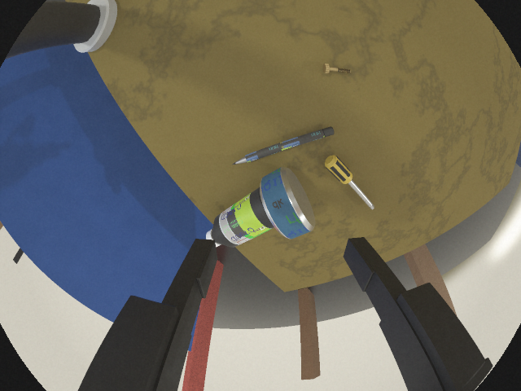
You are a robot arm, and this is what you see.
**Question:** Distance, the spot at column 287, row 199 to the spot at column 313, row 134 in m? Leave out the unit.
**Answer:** 0.086

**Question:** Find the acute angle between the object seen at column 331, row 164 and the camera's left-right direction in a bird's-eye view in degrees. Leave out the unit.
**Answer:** 39

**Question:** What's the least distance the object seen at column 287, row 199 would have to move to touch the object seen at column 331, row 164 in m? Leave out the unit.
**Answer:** 0.041

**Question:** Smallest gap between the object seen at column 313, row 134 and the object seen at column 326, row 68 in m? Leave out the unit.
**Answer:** 0.063

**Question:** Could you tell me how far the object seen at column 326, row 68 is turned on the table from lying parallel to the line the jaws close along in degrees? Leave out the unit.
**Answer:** 4

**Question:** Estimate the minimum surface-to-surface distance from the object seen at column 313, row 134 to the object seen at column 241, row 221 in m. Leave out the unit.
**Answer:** 0.035

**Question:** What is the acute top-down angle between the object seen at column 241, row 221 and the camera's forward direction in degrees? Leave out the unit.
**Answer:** 47

